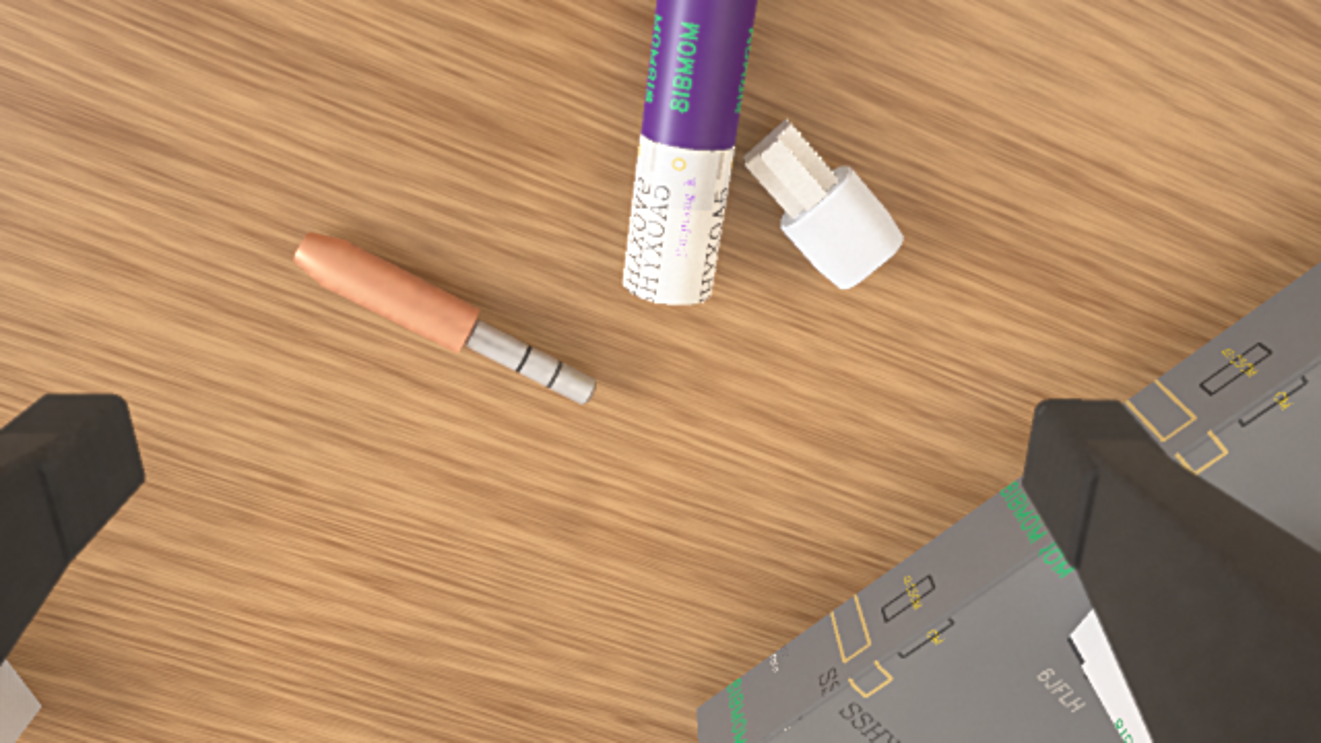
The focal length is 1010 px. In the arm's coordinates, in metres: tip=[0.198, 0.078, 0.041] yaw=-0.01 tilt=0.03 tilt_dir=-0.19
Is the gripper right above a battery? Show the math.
Battery: at (686, 147)
Spot straight below the gripper: (610, 182)
Gap right in the picture ≈ 0.015 m
Gap up in the picture ≈ 0.011 m
Picture right, in the arm's axes = (cos(yaw), sin(yaw)) = (cos(-0.01), sin(-0.01)) = (1.000, -0.010)
Picture up, in the arm's axes = (-sin(yaw), cos(yaw)) = (0.010, 1.000)
Move = gap right * picture right + gap up * picture up = 0.015 * (1.000, -0.010) + 0.011 * (0.010, 1.000) = (0.015, 0.011) m
Goal = tip + move = (0.198, 0.078) + (0.015, 0.011) = (0.213, 0.089) m
Distance to move = sqrt(0.015^2 + 0.011^2) = 0.019 m
Lined up (within 0.02 m)? 0.019 < 0.02, so yes
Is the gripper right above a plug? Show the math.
Plug: at (824, 207)
Spot straight below the gripper: (610, 182)
Gap right in the picture ≈ 0.042 m
Gap up in the picture ≈ -0.003 m
Picture right, in the arm's axes = (cos(yaw), sin(yaw)) = (cos(-0.01), sin(-0.01)) = (1.000, -0.010)
Picture up, in the arm's axes = (-sin(yaw), cos(yaw)) = (0.010, 1.000)
Move = gap right * picture right + gap up * picture up = 0.042 * (1.000, -0.010) + (-0.003) * (0.010, 1.000) = (0.042, -0.003) m
Goal = tip + move = (0.198, 0.078) + (0.042, -0.003) = (0.240, 0.075) m
Distance to move = sqrt(0.042^2 + (-0.003)^2) = 0.042 m
Lined up (within 0.02 m)? 0.042 >= 0.02, so no
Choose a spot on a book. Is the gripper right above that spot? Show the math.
Book: at (1010, 587)
Spot straight below the gripper: (610, 182)
Gap right in the picture ≈ 0.087 m
Gap up in the picture ≈ -0.085 m
Picture right, in the arm's axes = (cos(yaw), sin(yaw)) = (cos(-0.01), sin(-0.01)) = (1.000, -0.010)
Picture up, in the arm's axes = (-sin(yaw), cos(yaw)) = (0.010, 1.000)
Move = gap right * picture right + gap up * picture up = 0.087 * (1.000, -0.010) + (-0.085) * (0.010, 1.000) = (0.086, -0.086) m
Goal = tip + move = (0.198, 0.078) + (0.086, -0.086) = (0.284, -0.008) m
Distance to move = sqrt(0.086^2 + (-0.086)^2) = 0.122 m
Lined up (within 0.02 m)? 0.122 >= 0.02, so no
